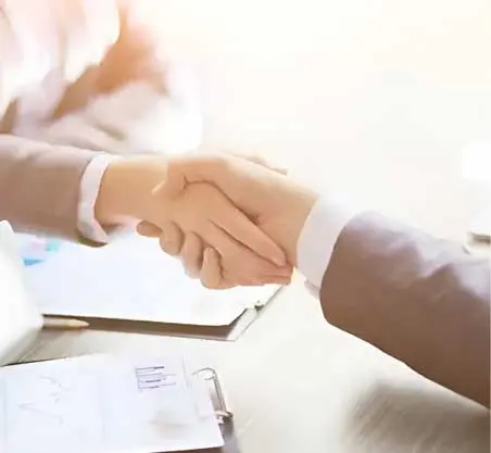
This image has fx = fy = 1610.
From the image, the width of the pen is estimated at 0.01 metres.
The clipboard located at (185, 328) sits 1.64 metres from the camera.
